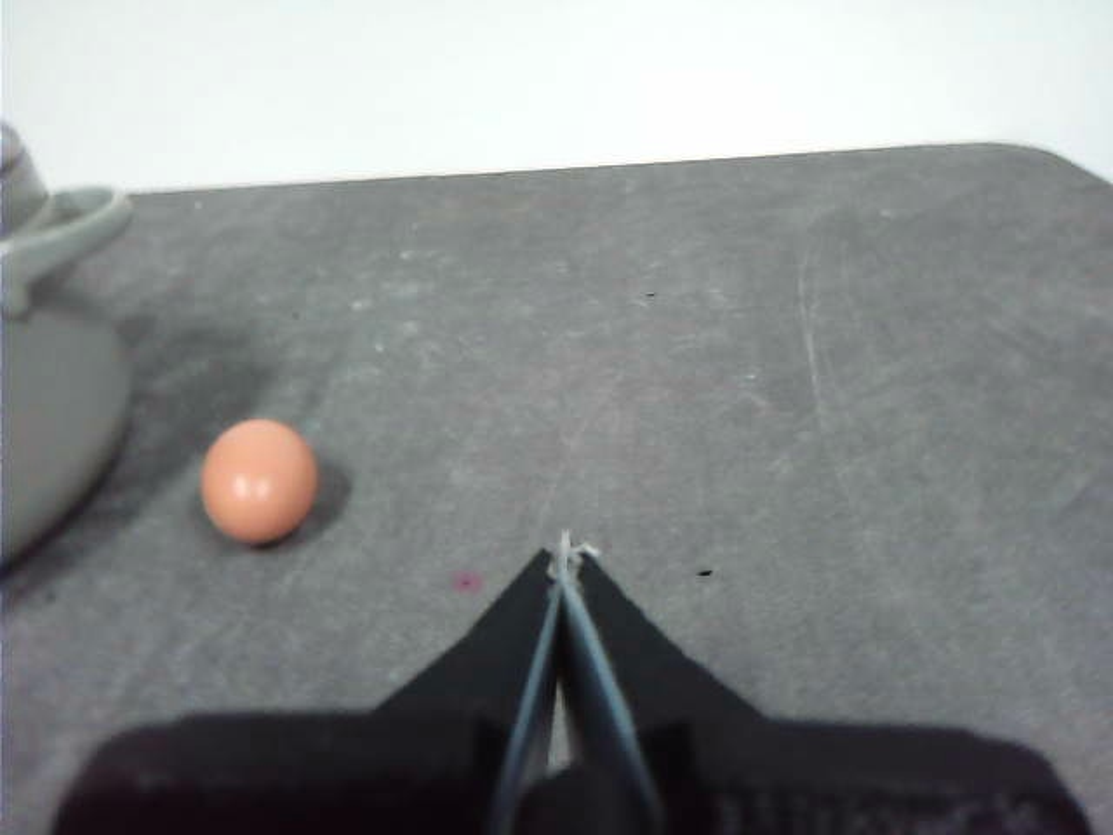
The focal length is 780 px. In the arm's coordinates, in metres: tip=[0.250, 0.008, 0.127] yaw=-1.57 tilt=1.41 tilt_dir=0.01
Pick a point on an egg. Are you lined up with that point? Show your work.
Egg: at (258, 482)
Spot straight below the gripper: below the picture
Error right in the picture ≈ -0.123 m
Error up in the picture ≈ 0.142 m
Picture right, in the arm's axes = (cos(yaw), sin(yaw)) = (cos(-1.57), sin(-1.57)) = (0.001, -1.000)
Picture up, in the arm's axes = (-sin(yaw), cos(yaw)) = (1.000, 0.001)
Move = error right × picture right + error up × picture up = -0.123 × (0.001, -1.000) + 0.142 × (1.000, 0.001) = (0.142, 0.123) m
New position = tip + move = (0.250, 0.008) + (0.142, 0.123) = (0.392, 0.131) m
Length of the move = √(0.142² + 0.123²) = 0.188 m
Lined up (within 0.02 m)? 0.188 ≥ 0.02, so no
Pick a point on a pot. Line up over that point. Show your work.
Pot: at (53, 400)
Spot straight below the gripper: below the picture
Error right in the picture ≈ -0.200 m
Error up in the picture ≈ 0.159 m
Picture right, in the arm's axes = (cos(yaw), sin(yaw)) = (cos(-1.57), sin(-1.57)) = (0.001, -1.000)
Picture up, in the arm's axes = (-sin(yaw), cos(yaw)) = (1.000, 0.001)
Move = error right × picture right + error up × picture up = -0.200 × (0.001, -1.000) + 0.159 × (1.000, 0.001) = (0.159, 0.200) m
New position = tip + move = (0.250, 0.008) + (0.159, 0.200) = (0.409, 0.208) m
Length of the move = √(0.159² + 0.200²) = 0.256 m
Lined up before moving (within 0.02 m)? 0.256 ≥ 0.02, so no
